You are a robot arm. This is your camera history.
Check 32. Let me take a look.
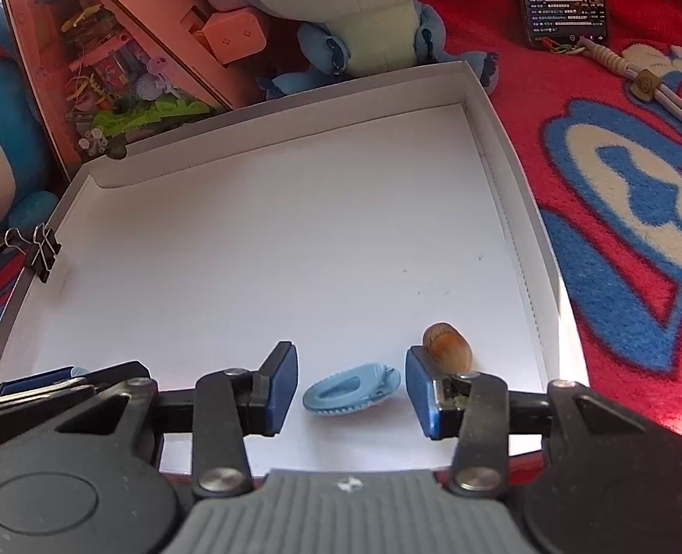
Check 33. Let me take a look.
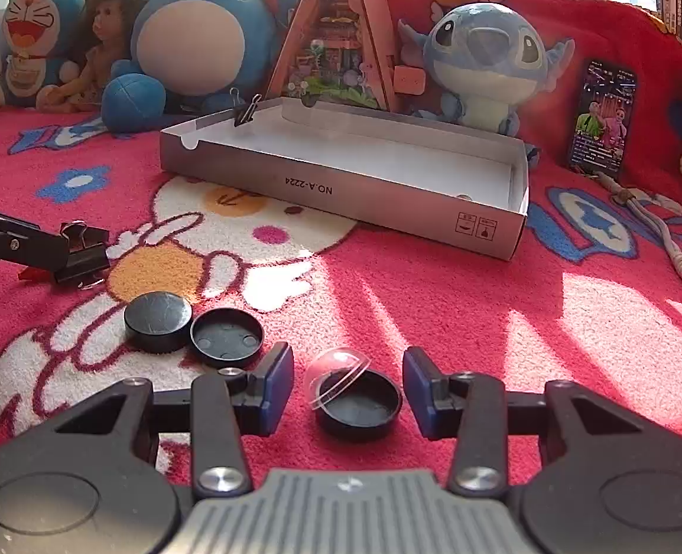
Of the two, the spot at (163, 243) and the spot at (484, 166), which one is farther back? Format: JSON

{"value": "spot at (484, 166)"}

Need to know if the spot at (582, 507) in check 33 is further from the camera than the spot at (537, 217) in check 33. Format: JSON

{"value": false}

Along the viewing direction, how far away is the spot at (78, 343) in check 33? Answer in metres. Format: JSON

{"value_m": 0.179}

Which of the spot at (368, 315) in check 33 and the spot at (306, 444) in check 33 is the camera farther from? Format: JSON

{"value": "spot at (368, 315) in check 33"}

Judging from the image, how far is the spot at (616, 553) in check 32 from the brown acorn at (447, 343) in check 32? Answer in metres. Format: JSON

{"value_m": 0.128}

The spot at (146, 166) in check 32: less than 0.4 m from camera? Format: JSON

{"value": true}

